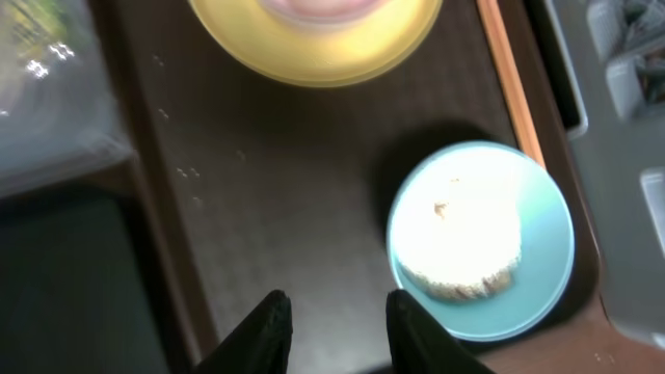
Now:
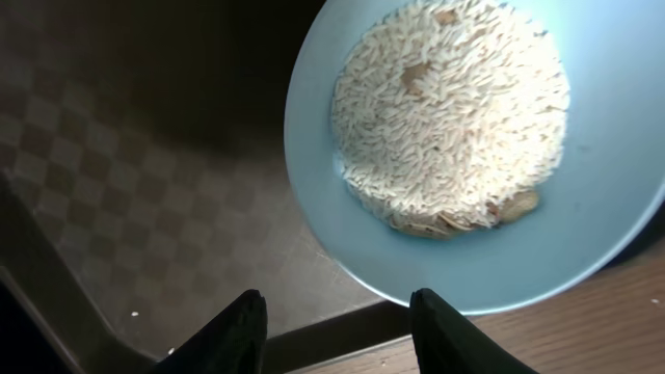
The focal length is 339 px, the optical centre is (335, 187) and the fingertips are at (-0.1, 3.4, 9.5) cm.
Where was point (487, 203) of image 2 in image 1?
[484, 282]
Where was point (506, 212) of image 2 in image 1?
[495, 287]
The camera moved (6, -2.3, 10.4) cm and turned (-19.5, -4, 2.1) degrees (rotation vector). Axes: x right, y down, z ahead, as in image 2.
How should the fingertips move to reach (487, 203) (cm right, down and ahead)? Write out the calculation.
Match in image 1: (484, 282)
Lens distortion: too large to triangulate
Estimated depth ≈ 14.5 cm
Right of the camera = (x - centre x) · depth / focal length = (487 - 335) · 14.5 / 339 = 6.5 cm
Down from the camera = (y - centre y) · depth / focal length = (203 - 187) · 14.5 / 339 = 0.7 cm
Offset = (right, down, depth) - fingertips = (6.5, 0.7, 14.5) - (-0.1, 3.4, 9.5) = (6.6, -2.7, 5.0) cm
Would closing now pinch that exact spot? no
